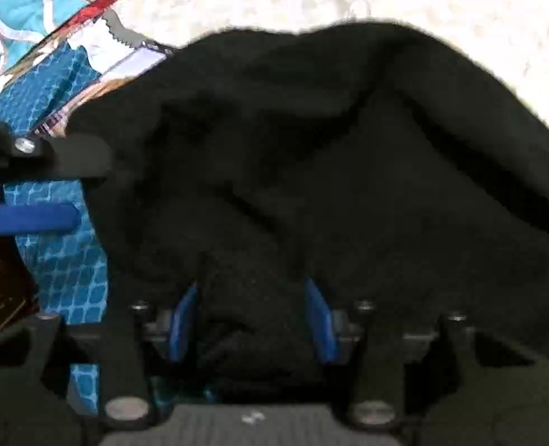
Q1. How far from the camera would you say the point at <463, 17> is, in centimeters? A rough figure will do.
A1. 35 centimeters

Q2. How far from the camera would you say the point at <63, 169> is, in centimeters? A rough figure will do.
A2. 19 centimeters

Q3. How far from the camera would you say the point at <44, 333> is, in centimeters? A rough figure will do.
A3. 7 centimeters

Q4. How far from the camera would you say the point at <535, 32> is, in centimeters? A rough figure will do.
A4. 31 centimeters

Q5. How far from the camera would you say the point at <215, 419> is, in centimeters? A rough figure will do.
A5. 6 centimeters

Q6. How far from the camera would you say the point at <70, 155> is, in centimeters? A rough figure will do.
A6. 19 centimeters

